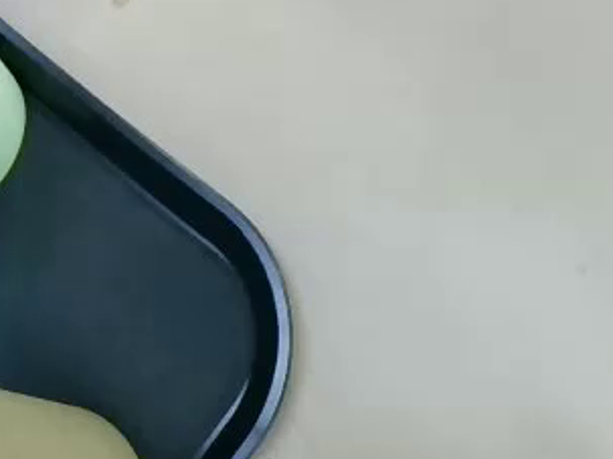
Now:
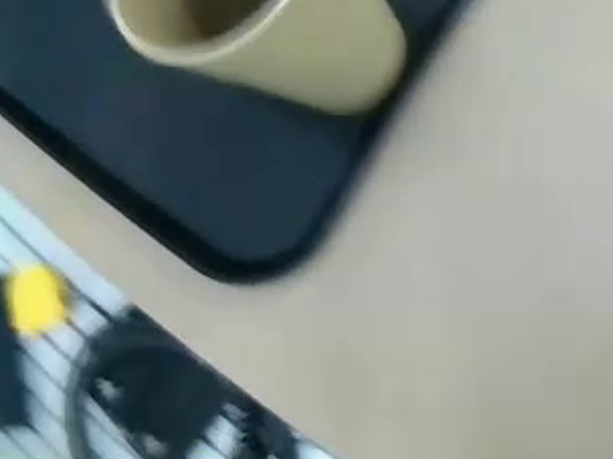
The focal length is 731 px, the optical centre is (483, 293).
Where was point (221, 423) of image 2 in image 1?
out of view
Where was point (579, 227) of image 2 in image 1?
out of view
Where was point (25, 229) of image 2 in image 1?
out of view
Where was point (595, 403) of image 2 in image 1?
out of view
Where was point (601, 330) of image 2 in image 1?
out of view
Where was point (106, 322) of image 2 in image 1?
out of view
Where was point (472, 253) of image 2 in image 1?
out of view
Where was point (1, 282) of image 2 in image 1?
out of view
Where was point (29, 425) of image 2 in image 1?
out of view
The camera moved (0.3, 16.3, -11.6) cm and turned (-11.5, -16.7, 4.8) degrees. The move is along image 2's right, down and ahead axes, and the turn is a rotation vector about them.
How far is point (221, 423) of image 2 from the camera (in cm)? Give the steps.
In image 1: out of view, so can't triangulate
Depth by eye ~ 55.4 cm
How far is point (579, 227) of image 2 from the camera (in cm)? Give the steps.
In image 1: out of view, so can't triangulate
Depth by eye ~ 36.7 cm
